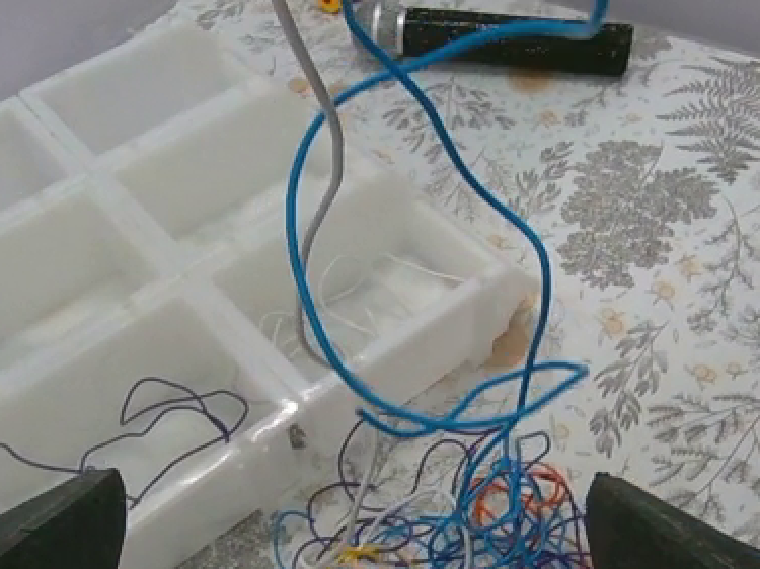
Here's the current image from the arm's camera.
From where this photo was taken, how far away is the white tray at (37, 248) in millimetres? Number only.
511
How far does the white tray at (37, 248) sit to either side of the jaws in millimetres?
left 211
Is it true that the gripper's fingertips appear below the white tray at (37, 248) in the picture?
yes
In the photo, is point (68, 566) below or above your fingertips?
below
